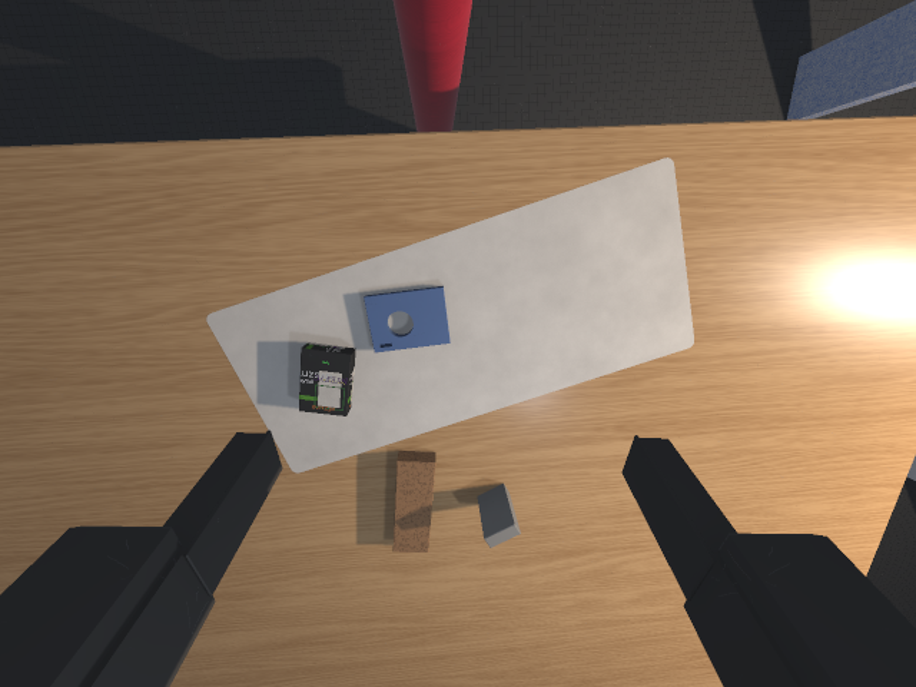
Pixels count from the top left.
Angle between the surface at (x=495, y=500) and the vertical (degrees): 0
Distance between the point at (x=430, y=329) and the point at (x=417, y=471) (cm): 18
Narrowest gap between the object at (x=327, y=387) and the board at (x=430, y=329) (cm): 2
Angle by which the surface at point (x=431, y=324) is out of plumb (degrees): 90
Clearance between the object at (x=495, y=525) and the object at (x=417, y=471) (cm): 6
